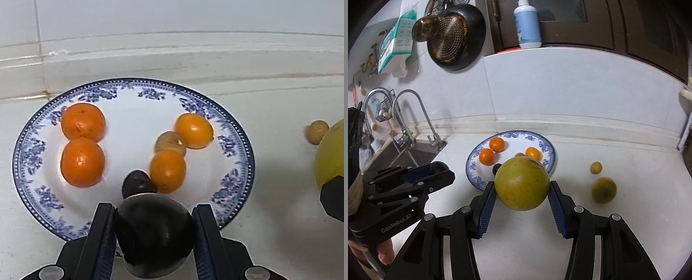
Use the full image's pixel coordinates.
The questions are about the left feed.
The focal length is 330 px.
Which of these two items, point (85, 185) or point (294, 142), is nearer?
point (85, 185)

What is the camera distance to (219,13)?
0.364 metres

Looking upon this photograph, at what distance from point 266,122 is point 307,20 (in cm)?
17.1

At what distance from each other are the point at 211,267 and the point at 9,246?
192 mm

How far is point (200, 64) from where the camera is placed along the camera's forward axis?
0.387 meters

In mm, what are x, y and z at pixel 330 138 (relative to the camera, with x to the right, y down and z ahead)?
(74, 0, 141)

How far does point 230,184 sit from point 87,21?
22.2 cm

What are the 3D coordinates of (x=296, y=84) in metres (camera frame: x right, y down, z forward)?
(0.174, -0.076, 0.428)

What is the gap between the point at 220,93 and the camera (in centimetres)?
39.1

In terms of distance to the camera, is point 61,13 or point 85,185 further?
point 61,13

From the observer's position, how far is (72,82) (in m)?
0.356

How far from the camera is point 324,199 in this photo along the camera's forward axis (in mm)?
132

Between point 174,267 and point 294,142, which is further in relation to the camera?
point 294,142

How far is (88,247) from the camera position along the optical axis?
0.295ft

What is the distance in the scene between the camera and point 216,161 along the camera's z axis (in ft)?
0.974

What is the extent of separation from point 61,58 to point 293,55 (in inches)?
11.87

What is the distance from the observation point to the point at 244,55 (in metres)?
0.396
